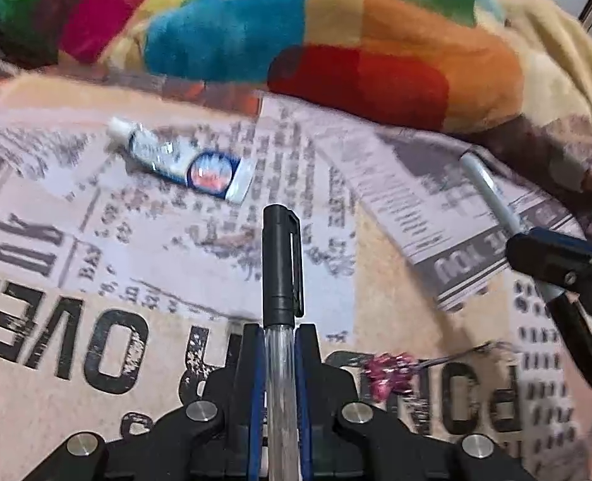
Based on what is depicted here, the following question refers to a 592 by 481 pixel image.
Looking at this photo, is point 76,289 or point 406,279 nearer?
point 76,289

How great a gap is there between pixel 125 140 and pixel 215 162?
62 millimetres

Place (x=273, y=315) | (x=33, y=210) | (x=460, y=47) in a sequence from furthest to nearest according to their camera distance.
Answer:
1. (x=460, y=47)
2. (x=33, y=210)
3. (x=273, y=315)

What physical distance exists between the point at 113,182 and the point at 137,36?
0.787 feet

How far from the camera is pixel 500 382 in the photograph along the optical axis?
0.628 ft

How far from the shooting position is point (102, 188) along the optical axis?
0.204 meters

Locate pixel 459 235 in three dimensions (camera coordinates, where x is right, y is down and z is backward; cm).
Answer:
(10.8, -0.3, -24.2)

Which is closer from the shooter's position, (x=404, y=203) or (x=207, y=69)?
(x=404, y=203)

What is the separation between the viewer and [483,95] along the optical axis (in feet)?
1.102

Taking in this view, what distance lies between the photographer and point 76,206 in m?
0.194

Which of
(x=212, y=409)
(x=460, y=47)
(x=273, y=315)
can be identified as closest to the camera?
(x=212, y=409)

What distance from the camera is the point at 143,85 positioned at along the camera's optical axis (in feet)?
0.864

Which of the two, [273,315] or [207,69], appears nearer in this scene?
[273,315]

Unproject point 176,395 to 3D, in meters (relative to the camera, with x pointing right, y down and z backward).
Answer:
(-0.052, 0.068, -0.155)

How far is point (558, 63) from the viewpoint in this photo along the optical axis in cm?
42.4

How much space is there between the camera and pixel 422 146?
0.295 meters

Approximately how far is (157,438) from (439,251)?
202 mm

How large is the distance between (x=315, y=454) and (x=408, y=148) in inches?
10.08

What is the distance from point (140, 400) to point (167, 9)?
15.82 inches

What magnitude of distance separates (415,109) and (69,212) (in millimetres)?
303

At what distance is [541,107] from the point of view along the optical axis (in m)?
0.343

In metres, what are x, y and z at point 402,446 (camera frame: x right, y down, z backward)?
(0.022, 0.042, -0.069)

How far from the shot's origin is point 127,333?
166mm
